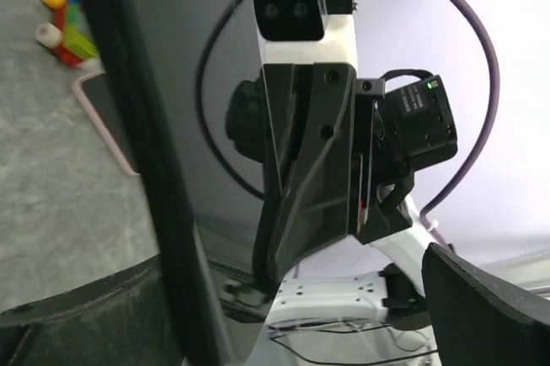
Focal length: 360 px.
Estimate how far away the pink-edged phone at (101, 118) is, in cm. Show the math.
Actual size ≈ 12.1 cm
Edges: (86, 75), (115, 159)
Apparent size = √((115 - 86)² + (159 - 75)²) = 89 px
Distance from the camera = focal length · actual size / apparent size = 360 · 12.1 / 89 = 48.9 cm
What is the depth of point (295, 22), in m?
0.208
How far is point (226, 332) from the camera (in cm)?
12.9
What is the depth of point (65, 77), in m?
0.478
